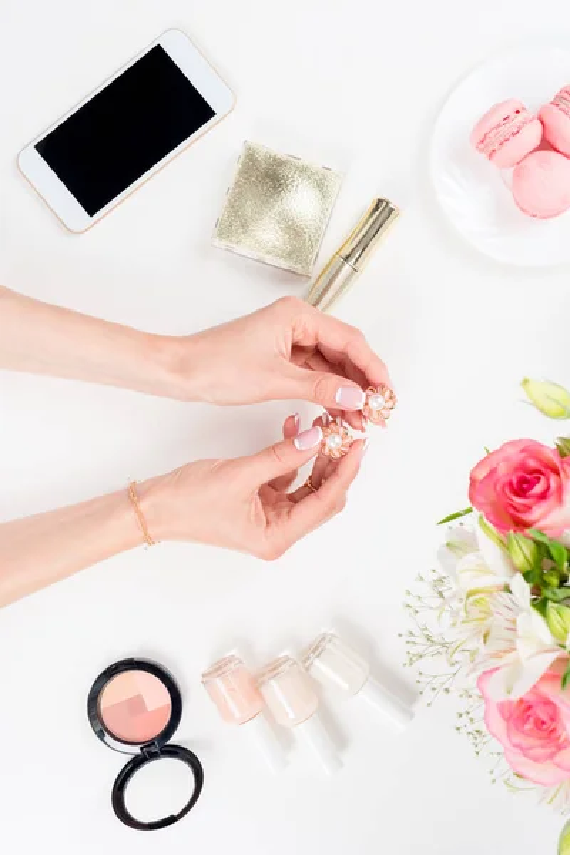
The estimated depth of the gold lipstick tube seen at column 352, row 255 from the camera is 785mm.
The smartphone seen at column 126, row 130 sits 801mm from the camera.
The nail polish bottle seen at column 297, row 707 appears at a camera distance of 794mm.
